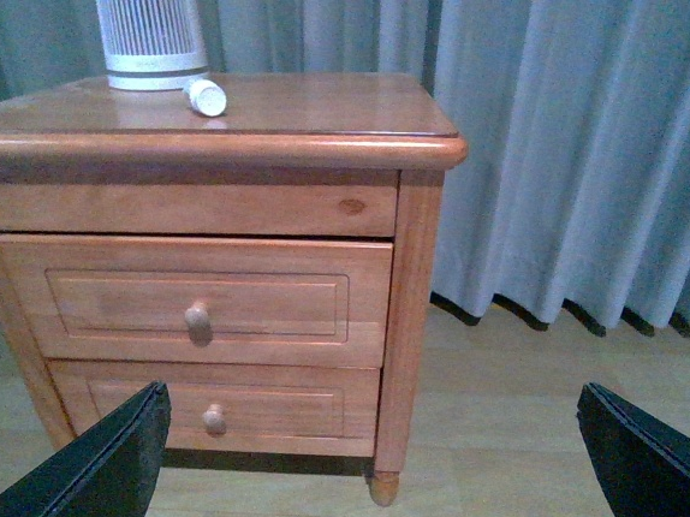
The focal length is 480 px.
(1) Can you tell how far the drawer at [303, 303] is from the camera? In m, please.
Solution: about 0.476 meters
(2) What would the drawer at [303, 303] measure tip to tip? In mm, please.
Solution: about 377 millimeters
